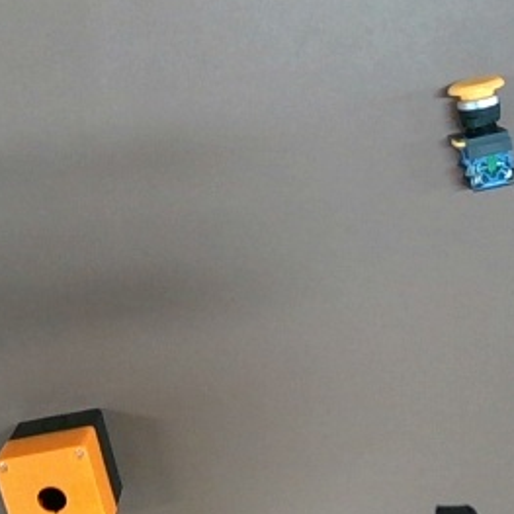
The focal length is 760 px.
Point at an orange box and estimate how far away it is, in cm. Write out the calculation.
Pixel: (55, 470)
Edge pixels: (2, 495), (115, 466)
Size in the image = √((115 - 2)² + (495 - 466)²) = 117 px
Physical size ≈ 8.6 cm
Distance = focal length × physical size / size in the image = 760 × 8.6 / 117 = 55.9 cm
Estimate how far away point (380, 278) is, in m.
0.590
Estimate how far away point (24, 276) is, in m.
0.585
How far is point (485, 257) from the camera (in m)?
0.587
